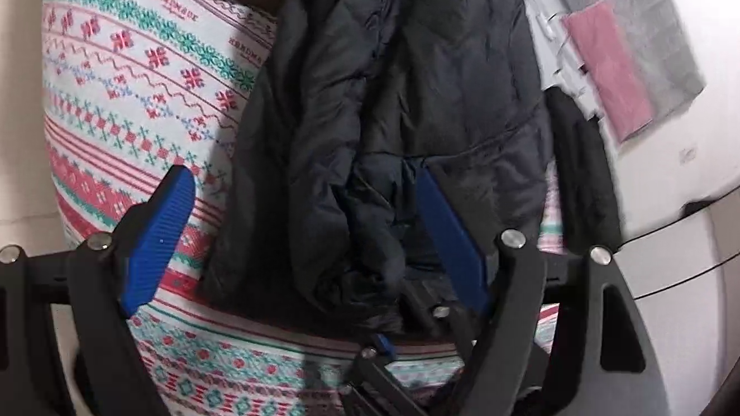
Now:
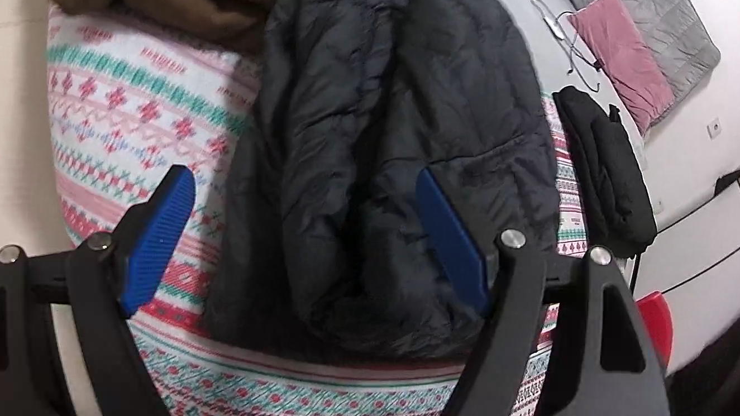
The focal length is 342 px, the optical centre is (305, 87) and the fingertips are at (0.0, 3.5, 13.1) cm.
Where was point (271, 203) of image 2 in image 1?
[279, 164]
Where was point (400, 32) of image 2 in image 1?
[408, 7]
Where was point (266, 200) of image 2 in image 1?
[274, 160]
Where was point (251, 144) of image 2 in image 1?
[262, 101]
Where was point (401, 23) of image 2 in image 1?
out of view
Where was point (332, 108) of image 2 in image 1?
[348, 71]
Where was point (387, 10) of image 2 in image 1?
out of view
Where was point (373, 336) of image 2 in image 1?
[371, 314]
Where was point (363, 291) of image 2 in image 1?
[365, 268]
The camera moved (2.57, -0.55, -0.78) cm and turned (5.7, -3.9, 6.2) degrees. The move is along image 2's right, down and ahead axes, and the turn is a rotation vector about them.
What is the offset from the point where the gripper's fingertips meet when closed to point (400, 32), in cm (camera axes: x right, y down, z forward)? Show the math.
Same point in image 1: (408, 7)
Lens distortion: too large to triangulate
Depth ≈ 22.5 cm
Right of the camera ≈ 6.5 cm
Down from the camera ≈ -3.8 cm
From the fingertips = (right, down, depth) − fingertips = (6.5, -3.8, 22.5) − (0.0, 3.5, 13.1) = (6.5, -7.3, 9.4) cm
Between the fingers? no
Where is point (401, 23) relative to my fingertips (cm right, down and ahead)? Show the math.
Same point in image 1: out of view, so can't triangulate
Depth ≈ 23.1 cm
Right of the camera ≈ 6.8 cm
Down from the camera ≈ -4.5 cm
From the fingertips = (right, down, depth) − fingertips = (6.8, -4.5, 23.1) − (0.0, 3.5, 13.1) = (6.8, -8.0, 10.0) cm
Between the fingers? no
